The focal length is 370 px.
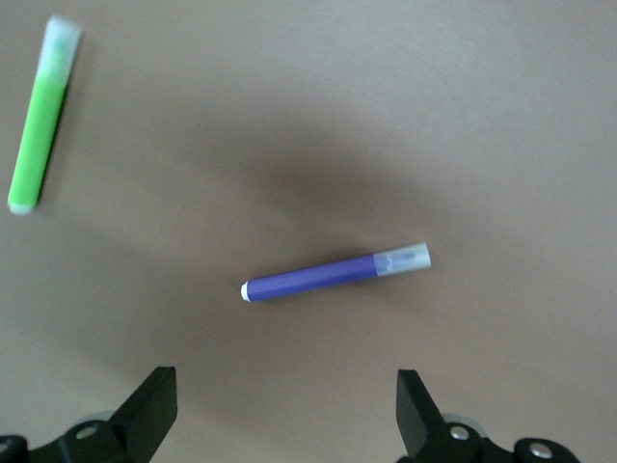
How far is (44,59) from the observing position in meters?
0.225

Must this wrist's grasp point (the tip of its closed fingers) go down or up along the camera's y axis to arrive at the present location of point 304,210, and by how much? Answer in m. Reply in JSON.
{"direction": "up", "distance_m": 0.079}

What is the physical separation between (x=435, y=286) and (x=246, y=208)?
0.139 meters

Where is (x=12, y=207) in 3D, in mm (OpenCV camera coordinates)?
(-212, -20, 262)

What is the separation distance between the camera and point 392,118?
21.9 cm

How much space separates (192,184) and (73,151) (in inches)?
3.30

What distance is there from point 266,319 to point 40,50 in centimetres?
22.7

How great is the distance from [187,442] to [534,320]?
0.310 meters

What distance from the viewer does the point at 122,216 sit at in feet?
0.863

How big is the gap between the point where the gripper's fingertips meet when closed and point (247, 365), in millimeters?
147

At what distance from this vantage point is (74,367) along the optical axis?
32.3 centimetres

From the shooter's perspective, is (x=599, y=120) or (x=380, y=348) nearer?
(x=599, y=120)

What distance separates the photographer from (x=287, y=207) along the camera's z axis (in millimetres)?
247

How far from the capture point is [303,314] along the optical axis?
276 mm

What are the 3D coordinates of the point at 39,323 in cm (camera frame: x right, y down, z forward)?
(-22.8, 7.3, 30.9)

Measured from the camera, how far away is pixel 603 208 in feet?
0.736

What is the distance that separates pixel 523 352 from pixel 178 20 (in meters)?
0.314

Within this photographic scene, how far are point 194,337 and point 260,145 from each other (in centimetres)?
16.2

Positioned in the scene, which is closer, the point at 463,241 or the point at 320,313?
the point at 463,241

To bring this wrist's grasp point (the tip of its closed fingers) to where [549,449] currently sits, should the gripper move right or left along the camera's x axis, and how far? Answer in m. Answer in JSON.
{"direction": "right", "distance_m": 0.070}

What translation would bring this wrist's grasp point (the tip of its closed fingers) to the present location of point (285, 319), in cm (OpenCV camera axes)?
(-0.9, 0.0, 11.5)

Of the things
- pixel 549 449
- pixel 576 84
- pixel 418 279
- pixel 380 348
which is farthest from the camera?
pixel 380 348

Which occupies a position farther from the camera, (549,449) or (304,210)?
(304,210)

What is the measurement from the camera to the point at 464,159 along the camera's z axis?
223 mm

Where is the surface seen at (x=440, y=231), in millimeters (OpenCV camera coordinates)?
(83, -2, 241)

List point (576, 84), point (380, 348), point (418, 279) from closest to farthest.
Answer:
point (576, 84)
point (418, 279)
point (380, 348)

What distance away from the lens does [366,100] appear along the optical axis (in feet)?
0.713
